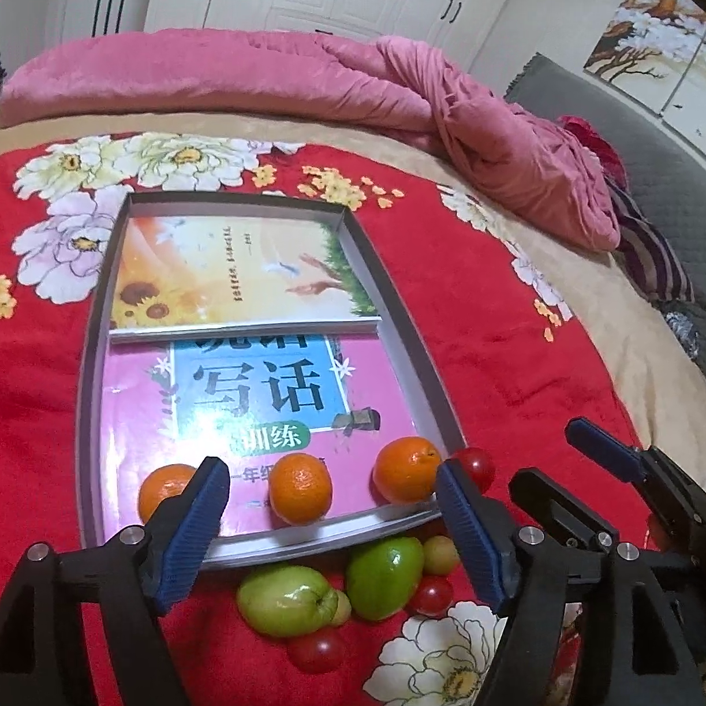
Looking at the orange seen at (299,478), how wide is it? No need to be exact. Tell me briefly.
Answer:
The span of the orange seen at (299,478) from edge to edge is 3 cm.
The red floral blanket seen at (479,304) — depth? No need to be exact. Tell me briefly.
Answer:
Measured from the camera, the red floral blanket seen at (479,304) is 35 cm away.
